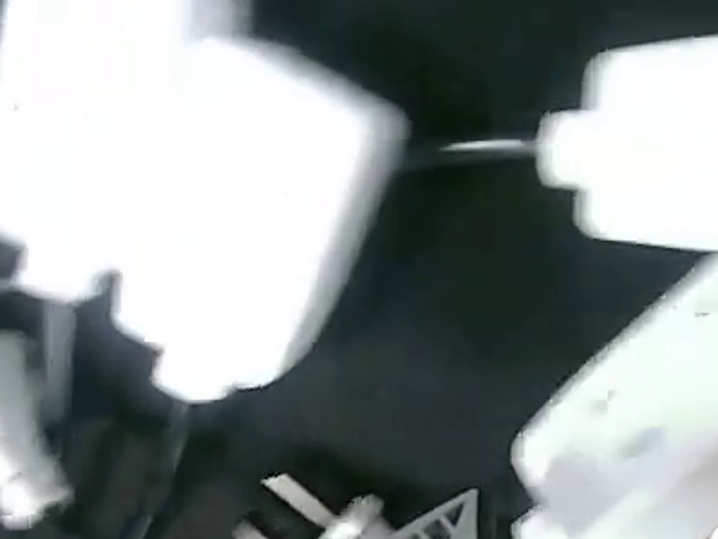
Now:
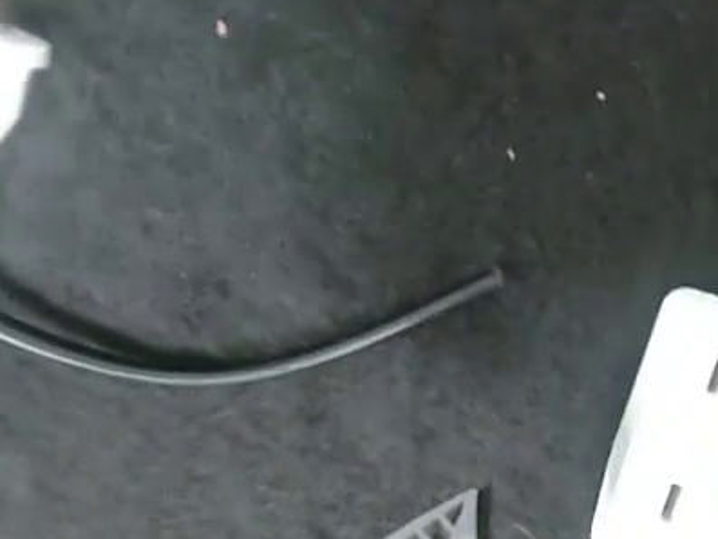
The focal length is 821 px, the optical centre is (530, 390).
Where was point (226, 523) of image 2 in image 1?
out of view
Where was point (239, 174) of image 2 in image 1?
out of view
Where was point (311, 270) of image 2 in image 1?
out of view
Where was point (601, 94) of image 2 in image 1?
out of view
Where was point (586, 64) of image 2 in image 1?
out of view
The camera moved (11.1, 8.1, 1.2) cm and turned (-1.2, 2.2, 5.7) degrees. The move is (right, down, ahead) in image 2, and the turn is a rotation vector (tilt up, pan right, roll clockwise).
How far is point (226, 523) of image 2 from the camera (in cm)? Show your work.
Same point in image 1: out of view, so can't triangulate
Estimated depth ≈ 15.9 cm
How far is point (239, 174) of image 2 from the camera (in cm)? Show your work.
Same point in image 1: out of view, so can't triangulate
Estimated depth ≈ 14.1 cm
